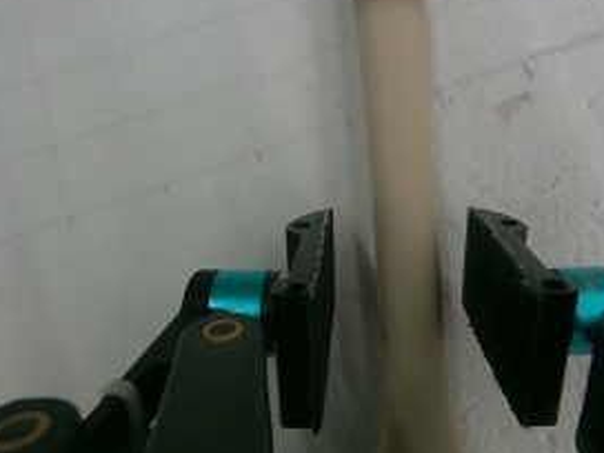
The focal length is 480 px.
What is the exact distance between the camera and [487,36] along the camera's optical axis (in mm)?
120

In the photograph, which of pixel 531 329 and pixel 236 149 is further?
pixel 236 149

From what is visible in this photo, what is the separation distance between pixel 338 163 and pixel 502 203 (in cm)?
4.0

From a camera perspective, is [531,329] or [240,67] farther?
[240,67]

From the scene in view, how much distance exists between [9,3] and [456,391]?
15.0cm

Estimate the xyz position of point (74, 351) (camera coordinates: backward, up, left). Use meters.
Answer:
(-0.116, -0.029, 0.052)

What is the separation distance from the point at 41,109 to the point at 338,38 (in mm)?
78

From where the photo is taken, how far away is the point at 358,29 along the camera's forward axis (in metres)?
0.12

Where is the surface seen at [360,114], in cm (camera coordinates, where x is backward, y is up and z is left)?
(-11.9, 2.8, -1.5)

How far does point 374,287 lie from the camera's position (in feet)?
0.33

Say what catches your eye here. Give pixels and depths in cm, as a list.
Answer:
- handle [403,189]: 10.6 cm

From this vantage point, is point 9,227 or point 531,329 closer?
point 531,329

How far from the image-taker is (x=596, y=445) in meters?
0.06

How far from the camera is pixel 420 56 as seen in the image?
0.12 m

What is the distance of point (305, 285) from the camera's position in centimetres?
7.0

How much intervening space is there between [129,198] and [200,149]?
21 mm

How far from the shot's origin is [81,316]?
0.384ft

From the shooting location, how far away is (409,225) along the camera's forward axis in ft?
0.32
